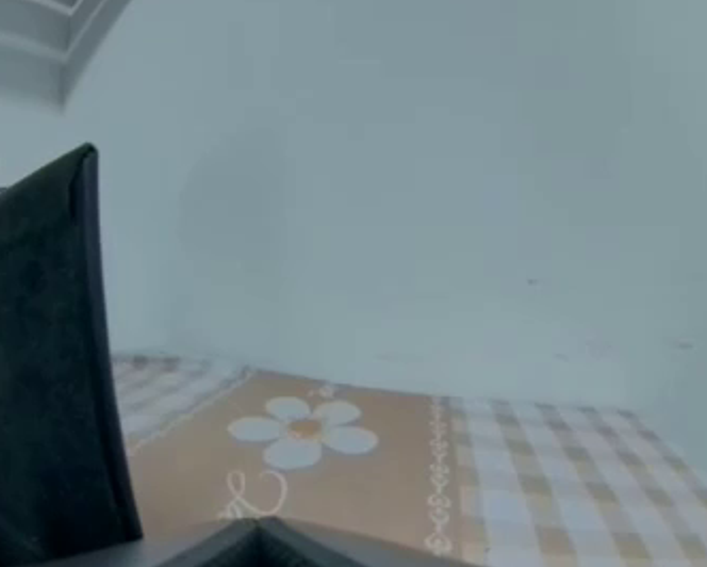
Input: Who's closer to the camera, the surface at (401, 154) or the surface at (354, 455)? Reply in plain English.
Output: The surface at (354, 455) is closer.
Input: Judging from the image, how far is the surface at (401, 154) from the surface at (409, 348)? Reply in plain English.
Output: About 29.2 cm apart.
Input: Answer this for the image: the surface at (409, 348) closer to the camera than the surface at (429, 482)?
Output: no
